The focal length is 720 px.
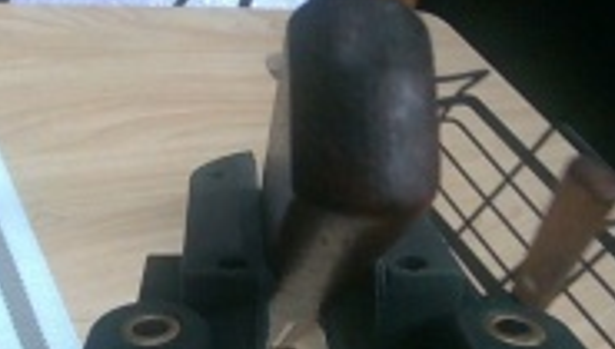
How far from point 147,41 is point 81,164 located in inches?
5.80

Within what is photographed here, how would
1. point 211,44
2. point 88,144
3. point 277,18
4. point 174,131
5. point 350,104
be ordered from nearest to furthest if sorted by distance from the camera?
point 350,104
point 88,144
point 174,131
point 211,44
point 277,18

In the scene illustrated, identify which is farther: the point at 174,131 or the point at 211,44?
the point at 211,44

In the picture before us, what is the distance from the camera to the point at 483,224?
1.733ft

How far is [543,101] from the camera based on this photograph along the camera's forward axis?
1588 mm

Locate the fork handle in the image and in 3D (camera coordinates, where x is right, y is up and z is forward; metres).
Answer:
[350, 111], at (0.004, 0.006, 0.064)

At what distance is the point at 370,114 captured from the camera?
0.064 metres

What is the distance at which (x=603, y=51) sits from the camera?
4.895 feet

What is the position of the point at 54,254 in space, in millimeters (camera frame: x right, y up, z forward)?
(-126, -40, 346)

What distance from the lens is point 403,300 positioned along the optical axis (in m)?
0.079

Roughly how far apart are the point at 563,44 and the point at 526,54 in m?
0.084

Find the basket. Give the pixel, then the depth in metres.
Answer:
(586, 244), 0.226 metres

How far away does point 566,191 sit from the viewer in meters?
0.215

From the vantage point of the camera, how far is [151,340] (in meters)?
0.068

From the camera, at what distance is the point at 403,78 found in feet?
0.215

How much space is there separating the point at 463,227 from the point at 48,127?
0.284 meters

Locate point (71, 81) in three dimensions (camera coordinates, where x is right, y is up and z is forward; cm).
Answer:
(-15.0, 5.9, 44.3)

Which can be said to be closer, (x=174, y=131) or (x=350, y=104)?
(x=350, y=104)

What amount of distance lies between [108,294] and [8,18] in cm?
22.4
